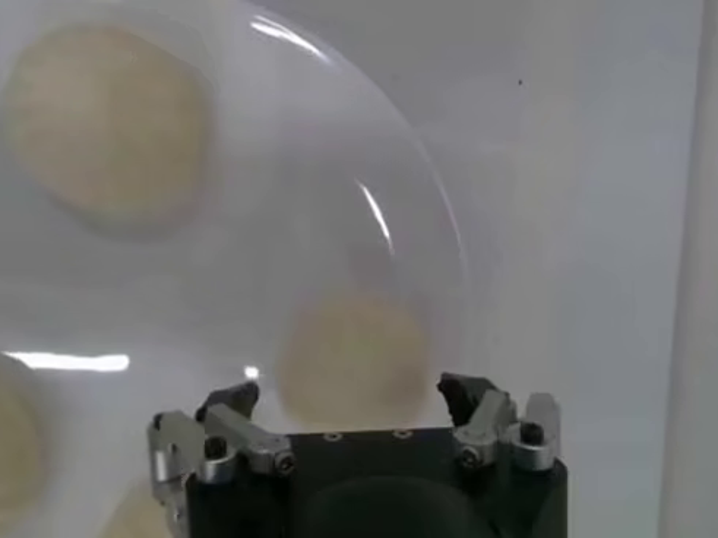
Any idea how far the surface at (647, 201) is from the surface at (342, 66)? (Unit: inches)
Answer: 9.4 in
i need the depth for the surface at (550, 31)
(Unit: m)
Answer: 0.326 m
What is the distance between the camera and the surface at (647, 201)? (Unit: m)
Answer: 0.355 m
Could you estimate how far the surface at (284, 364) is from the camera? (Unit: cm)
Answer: 25.7 cm
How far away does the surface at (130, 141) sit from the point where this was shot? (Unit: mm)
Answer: 227 mm
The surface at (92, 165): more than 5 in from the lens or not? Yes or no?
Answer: yes
